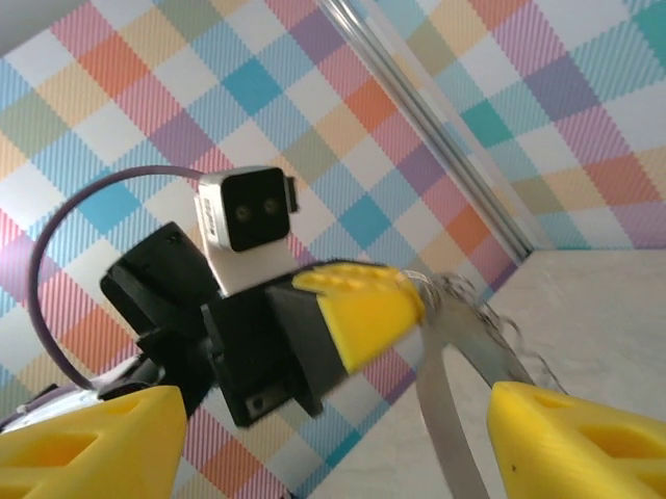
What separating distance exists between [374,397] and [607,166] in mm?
600

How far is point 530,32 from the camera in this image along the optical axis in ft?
1.901

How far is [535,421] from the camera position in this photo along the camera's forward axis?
74mm

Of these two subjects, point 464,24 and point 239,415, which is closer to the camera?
point 239,415

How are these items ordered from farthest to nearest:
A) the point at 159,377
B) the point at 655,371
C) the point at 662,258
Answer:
1. the point at 662,258
2. the point at 655,371
3. the point at 159,377

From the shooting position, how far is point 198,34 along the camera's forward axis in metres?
0.771

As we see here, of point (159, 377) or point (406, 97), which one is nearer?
point (159, 377)

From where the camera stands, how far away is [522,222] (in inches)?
35.21

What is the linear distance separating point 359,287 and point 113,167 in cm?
69.8

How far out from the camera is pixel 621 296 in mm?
614

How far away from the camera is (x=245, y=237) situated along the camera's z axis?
0.216 m

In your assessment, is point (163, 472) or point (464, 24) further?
point (464, 24)

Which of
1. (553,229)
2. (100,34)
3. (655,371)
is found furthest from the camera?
(553,229)

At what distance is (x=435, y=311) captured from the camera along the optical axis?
16.9 cm

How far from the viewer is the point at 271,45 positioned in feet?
2.647

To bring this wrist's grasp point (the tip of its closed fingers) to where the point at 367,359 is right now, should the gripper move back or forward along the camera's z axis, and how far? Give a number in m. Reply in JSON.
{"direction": "forward", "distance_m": 0.078}

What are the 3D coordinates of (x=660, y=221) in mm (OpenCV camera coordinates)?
(515, -45, 628)

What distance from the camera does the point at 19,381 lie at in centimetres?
69.1

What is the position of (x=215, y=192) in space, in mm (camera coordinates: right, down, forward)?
(-56, -29, 205)

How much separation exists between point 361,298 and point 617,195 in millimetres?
675

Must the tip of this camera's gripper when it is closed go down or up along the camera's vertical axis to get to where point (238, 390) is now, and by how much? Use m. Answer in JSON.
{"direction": "down", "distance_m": 0.034}

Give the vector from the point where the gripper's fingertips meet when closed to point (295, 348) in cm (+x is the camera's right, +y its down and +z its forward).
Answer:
(-1.8, 1.3, 10.6)

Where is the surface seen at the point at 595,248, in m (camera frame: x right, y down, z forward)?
(0.508, -0.004, 0.770)

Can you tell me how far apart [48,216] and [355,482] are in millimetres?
701

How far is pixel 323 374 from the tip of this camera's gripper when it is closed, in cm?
9.7

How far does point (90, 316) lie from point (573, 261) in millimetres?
893

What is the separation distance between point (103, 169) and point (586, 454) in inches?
32.24
